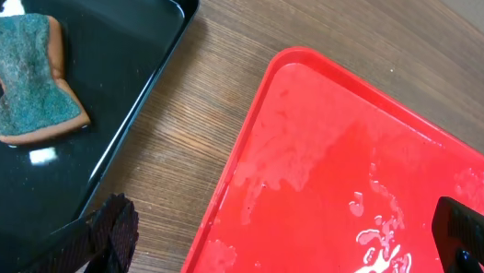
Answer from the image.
finger alignment to the black tray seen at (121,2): Left 0.154 m, up 0.038 m
fingertip approach offset of the black tray: 0.224 m
